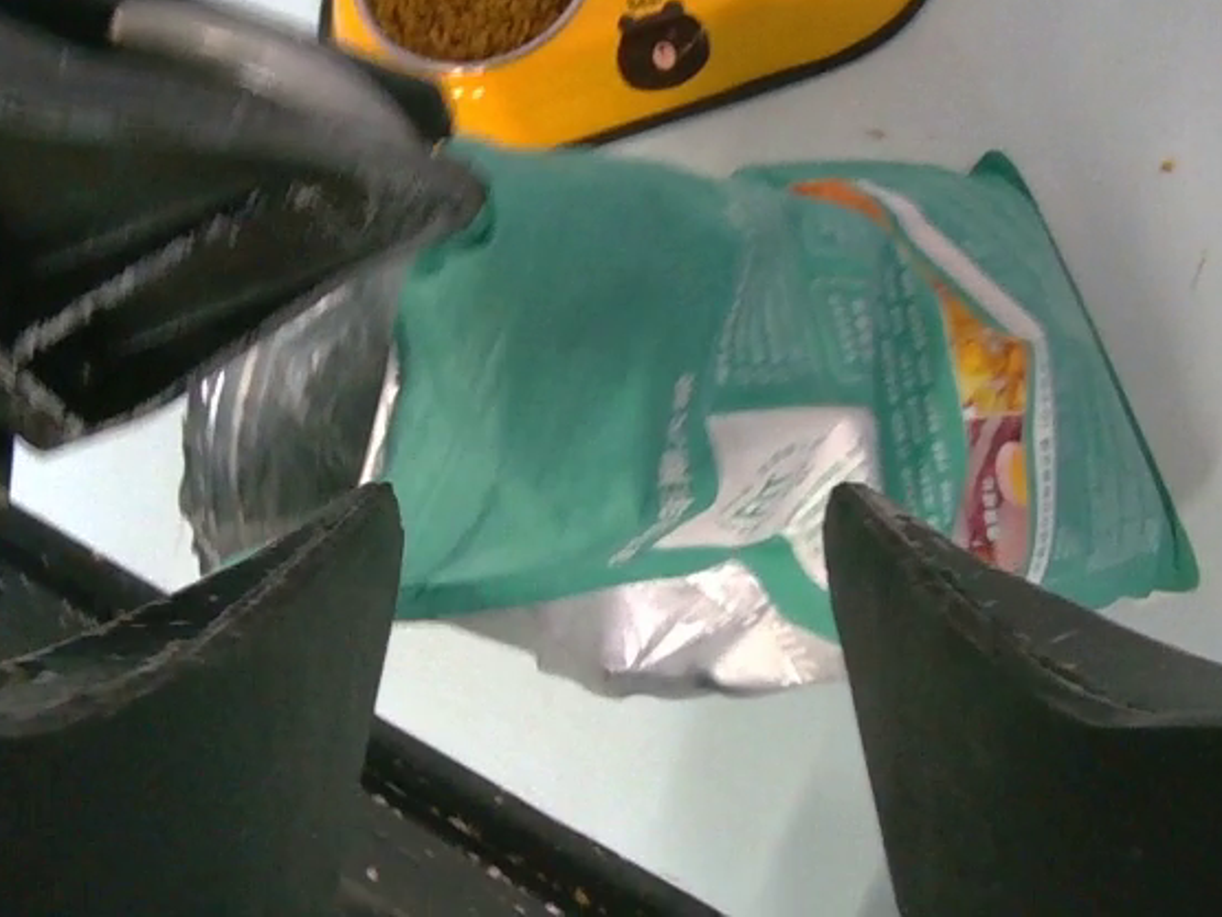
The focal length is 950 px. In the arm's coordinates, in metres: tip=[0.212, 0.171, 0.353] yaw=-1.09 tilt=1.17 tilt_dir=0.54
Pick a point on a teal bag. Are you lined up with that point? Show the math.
Teal bag: pixel (695, 346)
Spot straight below the gripper: (666, 561)
Gap right in the picture ~ 0.010 m
Gap up in the picture ~ 0.049 m
Picture right, in the arm's axes = (cos(yaw), sin(yaw)) = (cos(-1.09), sin(-1.09)) = (0.462, -0.887)
Picture up, in the arm's axes = (-sin(yaw), cos(yaw)) = (0.887, 0.462)
Move = gap right * picture right + gap up * picture up = 0.010 * (0.462, -0.887) + 0.049 * (0.887, 0.462) = (0.048, 0.014) m
Goal = tip + move = (0.212, 0.171) + (0.048, 0.014) = (0.260, 0.185) m
Length of the move = sqrt(0.048**2 + 0.014**2) = 0.050 m
Lined up (within 0.02 m)? 0.050 >= 0.02, so no
